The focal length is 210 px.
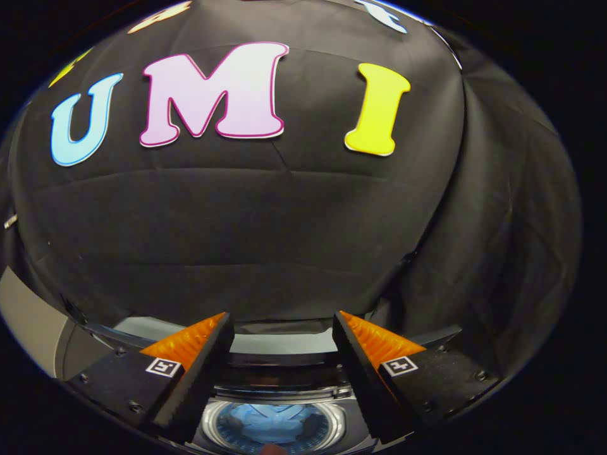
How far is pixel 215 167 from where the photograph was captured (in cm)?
45.1

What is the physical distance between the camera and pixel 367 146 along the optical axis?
0.488m

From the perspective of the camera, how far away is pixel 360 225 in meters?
0.635

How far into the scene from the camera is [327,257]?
683 mm

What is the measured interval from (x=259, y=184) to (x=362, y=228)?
0.352m

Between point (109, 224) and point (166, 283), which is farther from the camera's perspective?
point (166, 283)

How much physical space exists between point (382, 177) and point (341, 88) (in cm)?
30.2

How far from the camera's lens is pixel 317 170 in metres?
0.509

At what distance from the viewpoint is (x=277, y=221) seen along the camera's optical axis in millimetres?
577

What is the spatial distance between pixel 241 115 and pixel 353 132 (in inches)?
10.73

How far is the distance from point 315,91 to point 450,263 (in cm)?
69.6

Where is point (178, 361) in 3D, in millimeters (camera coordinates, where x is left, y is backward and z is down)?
(59, -65, 74)

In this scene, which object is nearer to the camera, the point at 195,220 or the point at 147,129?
the point at 147,129

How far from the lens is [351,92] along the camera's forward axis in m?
0.388

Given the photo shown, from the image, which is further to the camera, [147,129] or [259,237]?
[259,237]

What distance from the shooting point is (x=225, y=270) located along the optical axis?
2.059 feet

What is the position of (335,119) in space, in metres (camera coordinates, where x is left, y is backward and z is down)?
(-0.082, -0.431, -0.296)

